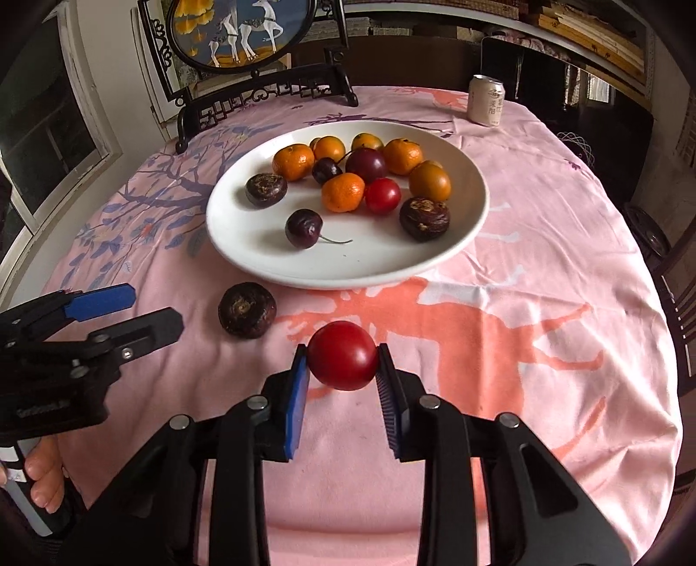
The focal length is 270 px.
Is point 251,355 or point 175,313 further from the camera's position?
point 251,355

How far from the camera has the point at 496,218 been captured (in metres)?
0.216

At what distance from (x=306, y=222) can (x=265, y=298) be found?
6.3 cm

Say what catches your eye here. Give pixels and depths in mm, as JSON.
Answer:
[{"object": "pink cloth", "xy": [544, 244], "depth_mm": 190}]

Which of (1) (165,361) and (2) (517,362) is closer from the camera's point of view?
(2) (517,362)

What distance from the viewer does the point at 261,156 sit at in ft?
0.909

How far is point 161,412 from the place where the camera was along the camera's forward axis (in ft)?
0.462

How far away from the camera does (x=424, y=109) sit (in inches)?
16.07

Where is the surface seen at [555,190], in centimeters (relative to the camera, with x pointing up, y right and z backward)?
(11.3, 25.6, -23.5)

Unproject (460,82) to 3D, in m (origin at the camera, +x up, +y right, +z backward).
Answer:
(0.843, 0.482, -0.801)

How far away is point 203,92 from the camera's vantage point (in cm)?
105.4

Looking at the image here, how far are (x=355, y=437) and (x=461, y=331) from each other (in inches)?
3.65

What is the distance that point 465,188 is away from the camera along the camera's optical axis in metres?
0.214

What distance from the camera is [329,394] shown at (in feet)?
0.484

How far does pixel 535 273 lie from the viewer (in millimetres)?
175

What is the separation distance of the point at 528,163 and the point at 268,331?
0.370 m

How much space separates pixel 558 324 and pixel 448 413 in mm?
148

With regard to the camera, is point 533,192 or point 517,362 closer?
point 517,362
